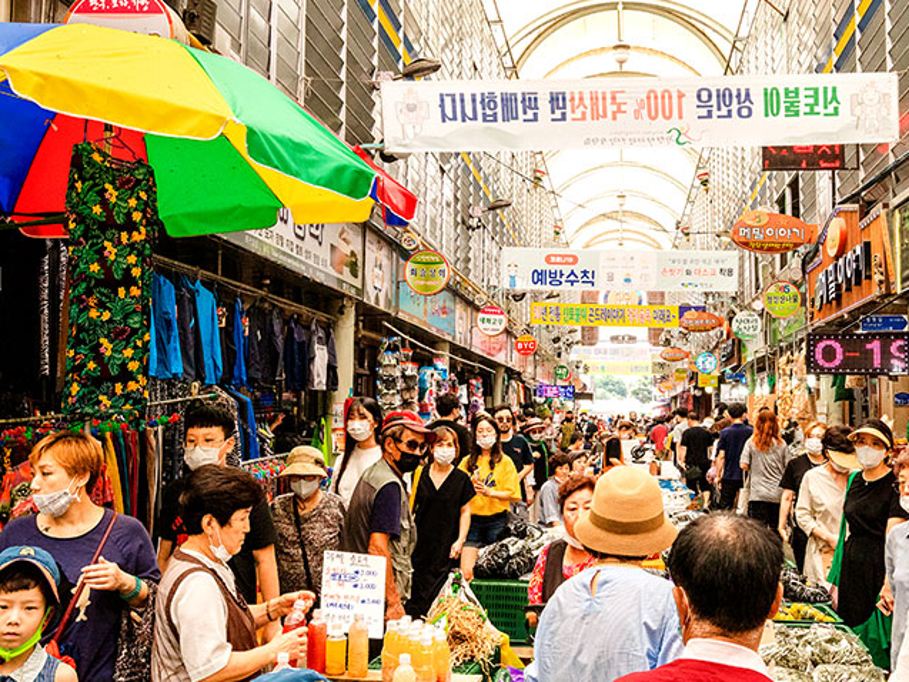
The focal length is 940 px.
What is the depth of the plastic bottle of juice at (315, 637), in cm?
425.4
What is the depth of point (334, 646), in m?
4.230
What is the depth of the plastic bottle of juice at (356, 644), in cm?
423.0
